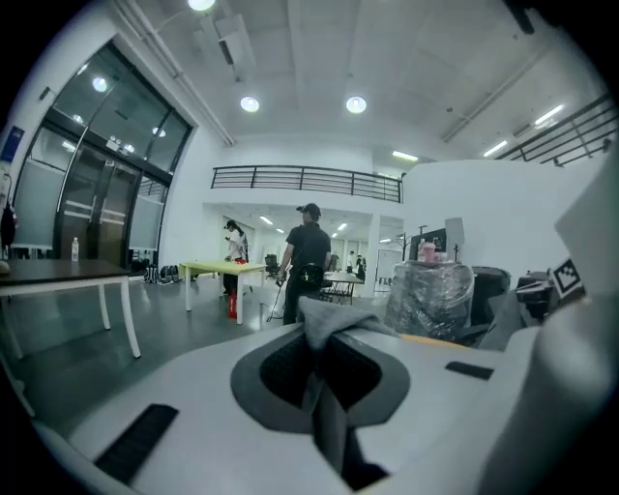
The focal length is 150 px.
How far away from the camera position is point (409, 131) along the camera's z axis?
3.56 meters

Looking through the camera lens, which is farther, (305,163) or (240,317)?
(305,163)

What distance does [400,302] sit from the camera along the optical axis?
110.8 cm

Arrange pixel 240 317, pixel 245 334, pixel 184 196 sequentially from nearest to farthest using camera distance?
pixel 245 334, pixel 240 317, pixel 184 196

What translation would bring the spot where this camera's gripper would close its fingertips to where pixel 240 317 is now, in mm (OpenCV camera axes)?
(-972, 863, 1623)

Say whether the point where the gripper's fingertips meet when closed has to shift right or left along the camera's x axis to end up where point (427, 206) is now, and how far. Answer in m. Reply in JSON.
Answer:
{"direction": "right", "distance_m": 2.554}

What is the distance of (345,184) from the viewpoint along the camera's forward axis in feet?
13.29

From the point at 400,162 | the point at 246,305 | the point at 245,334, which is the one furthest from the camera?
the point at 400,162

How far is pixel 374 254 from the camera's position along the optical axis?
3801mm

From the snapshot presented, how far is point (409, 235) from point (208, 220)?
6.21 metres

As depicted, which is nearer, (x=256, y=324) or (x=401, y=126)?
(x=256, y=324)

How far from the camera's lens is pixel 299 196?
3.93 m

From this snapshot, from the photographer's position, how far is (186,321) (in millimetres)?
1444

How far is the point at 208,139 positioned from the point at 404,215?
21.044ft

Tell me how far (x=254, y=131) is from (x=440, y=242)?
19.038 ft

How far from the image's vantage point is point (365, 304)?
319.7 centimetres

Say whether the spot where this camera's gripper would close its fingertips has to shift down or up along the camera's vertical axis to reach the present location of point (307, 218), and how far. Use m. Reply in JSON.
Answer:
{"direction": "up", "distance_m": 0.379}

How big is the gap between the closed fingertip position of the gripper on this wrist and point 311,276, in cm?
129.1

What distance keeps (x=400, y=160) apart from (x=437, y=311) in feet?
19.80

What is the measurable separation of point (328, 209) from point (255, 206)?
2.24 m

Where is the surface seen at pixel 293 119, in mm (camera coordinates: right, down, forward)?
(-598, -4079, 3673)

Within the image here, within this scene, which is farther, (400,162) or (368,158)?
(400,162)

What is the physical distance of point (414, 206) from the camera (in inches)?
126.11

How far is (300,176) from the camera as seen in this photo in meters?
4.08

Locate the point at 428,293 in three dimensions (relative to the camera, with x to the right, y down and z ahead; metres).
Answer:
(0.836, 0.319, 0.866)

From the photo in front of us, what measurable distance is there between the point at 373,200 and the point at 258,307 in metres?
3.88

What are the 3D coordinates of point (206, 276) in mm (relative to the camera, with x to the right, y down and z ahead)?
(-3482, 885, 4148)
